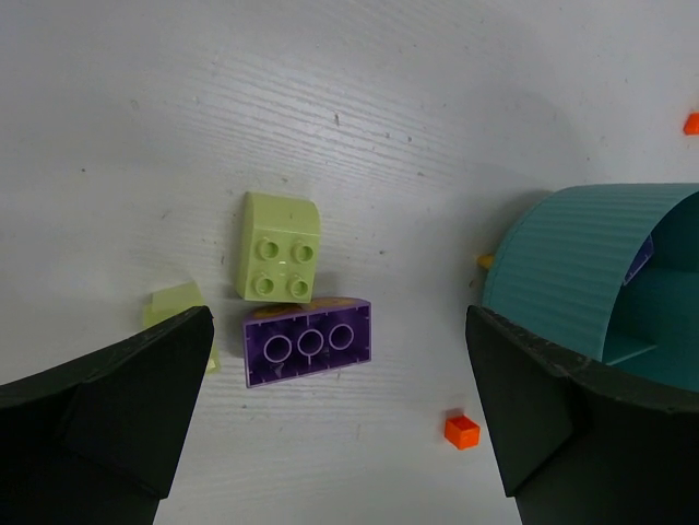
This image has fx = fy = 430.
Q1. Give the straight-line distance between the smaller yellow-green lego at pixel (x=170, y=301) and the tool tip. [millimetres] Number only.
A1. 70

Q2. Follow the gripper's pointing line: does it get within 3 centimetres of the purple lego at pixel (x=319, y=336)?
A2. no

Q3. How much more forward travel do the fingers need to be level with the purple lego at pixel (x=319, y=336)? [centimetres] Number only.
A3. 2.2

